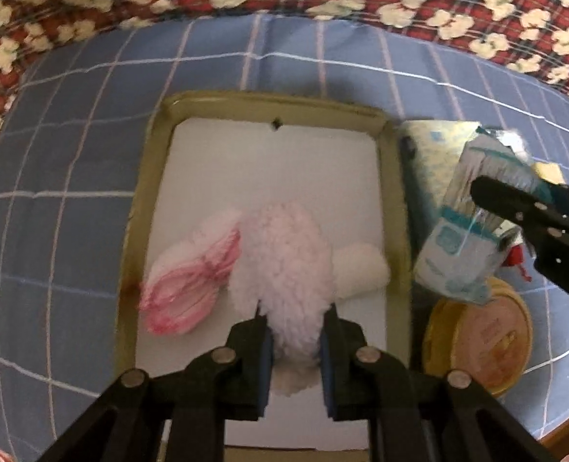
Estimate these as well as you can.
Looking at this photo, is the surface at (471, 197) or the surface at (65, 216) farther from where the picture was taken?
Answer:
The surface at (65, 216).
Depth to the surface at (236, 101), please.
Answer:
Approximately 23.9 cm.
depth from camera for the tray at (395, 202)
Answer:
Approximately 21.9 cm.
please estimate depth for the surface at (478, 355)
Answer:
Approximately 17.6 cm.
